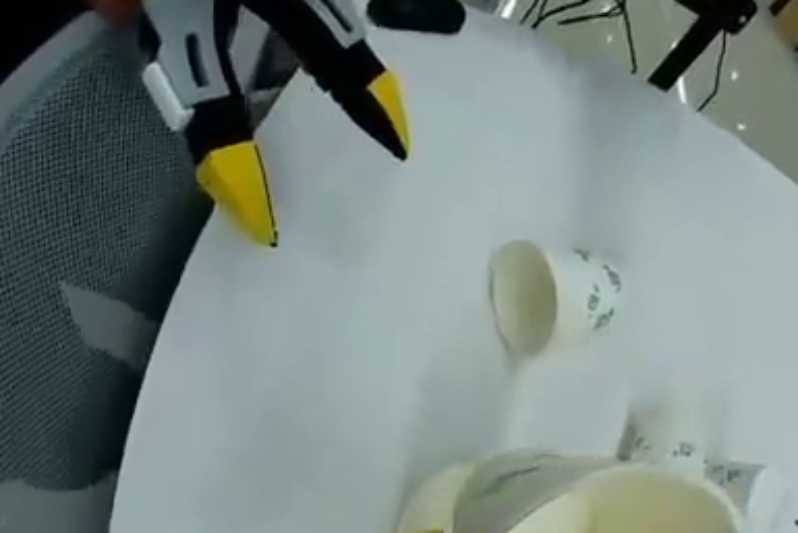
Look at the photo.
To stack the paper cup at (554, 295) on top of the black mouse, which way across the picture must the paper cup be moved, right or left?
Left.
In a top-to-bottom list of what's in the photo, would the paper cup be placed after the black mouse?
Yes.
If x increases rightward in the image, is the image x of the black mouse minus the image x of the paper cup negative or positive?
Negative.
